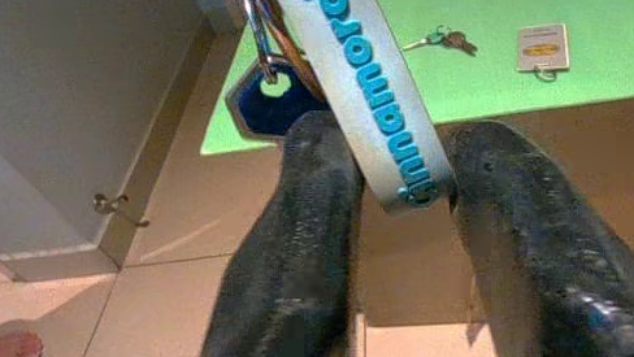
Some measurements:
In camera coordinates, the small card has a depth of 55 centimetres.
A gripper closing on the small card needs an opening of about 5 centimetres.
